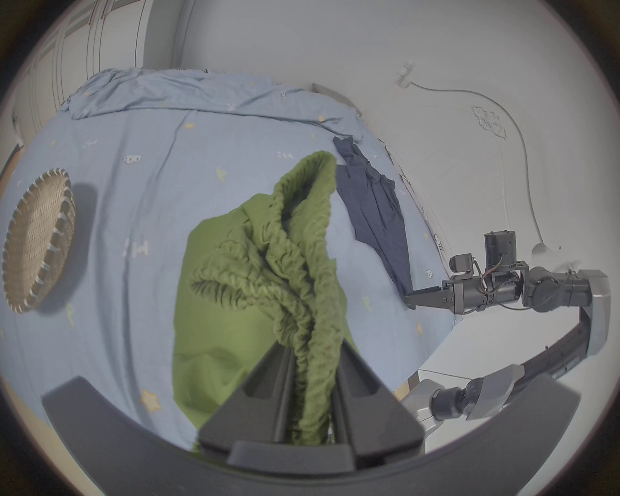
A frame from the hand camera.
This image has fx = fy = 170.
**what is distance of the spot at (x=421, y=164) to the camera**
740 millimetres

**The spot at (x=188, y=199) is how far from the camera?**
279 millimetres

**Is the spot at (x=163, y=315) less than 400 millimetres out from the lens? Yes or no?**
yes

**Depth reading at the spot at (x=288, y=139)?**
502 millimetres

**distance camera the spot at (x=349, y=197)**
494 millimetres

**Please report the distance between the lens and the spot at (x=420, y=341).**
392 millimetres

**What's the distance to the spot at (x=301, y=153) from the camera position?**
495 millimetres

